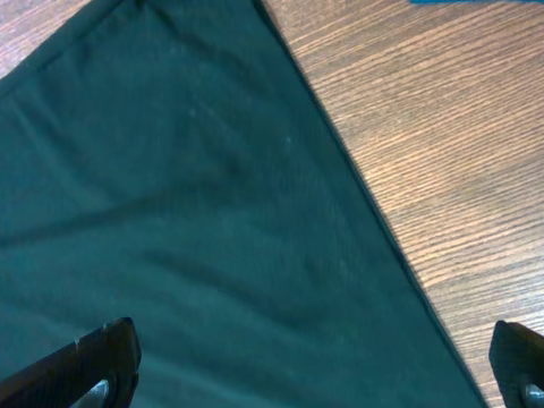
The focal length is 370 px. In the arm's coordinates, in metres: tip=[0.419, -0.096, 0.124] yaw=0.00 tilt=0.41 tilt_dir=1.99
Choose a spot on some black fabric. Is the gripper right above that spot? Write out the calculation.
Black fabric: pixel (169, 204)
Spot straight below the gripper: (362, 247)
Offset right in the picture ≈ -0.132 m
Offset up in the picture ≈ 0.024 m
Picture right, in the arm's axes = (cos(yaw), sin(yaw)) = (cos(0.00), sin(0.00)) = (1.000, 0.000)
Picture up, in the arm's axes = (-sin(yaw), cos(yaw)) = (0.000, 1.000)
Move = offset right · picture right + offset up · picture up = -0.132 · (1.000, 0.000) + 0.024 · (0.000, 1.000) = (-0.132, 0.024) m
Goal = tip + move = (0.419, -0.096) + (-0.132, 0.024) = (0.287, -0.072) m
Distance to move = √((-0.132)² + 0.024²) = 0.134 m
Lined up (within 0.02 m)? 0.134 ≥ 0.02, so no
